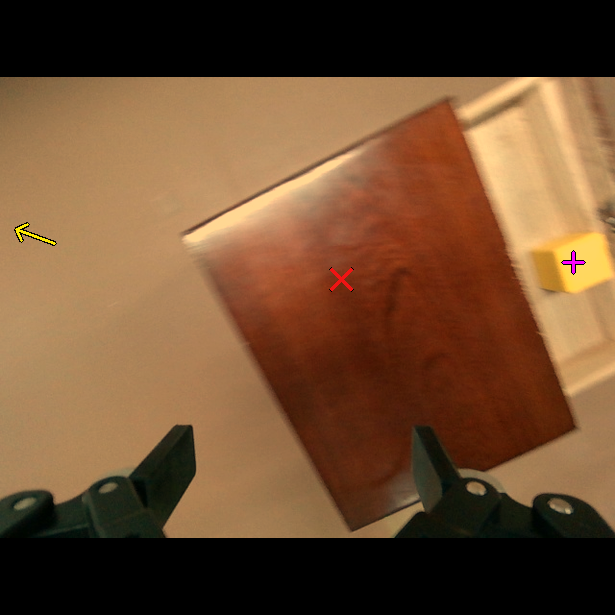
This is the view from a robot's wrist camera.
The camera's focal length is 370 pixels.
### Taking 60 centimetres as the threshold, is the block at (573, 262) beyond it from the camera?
nope

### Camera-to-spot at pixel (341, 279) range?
33.4 centimetres

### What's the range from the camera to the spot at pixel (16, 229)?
51.9 centimetres

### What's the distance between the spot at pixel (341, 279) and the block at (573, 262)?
24.9 centimetres

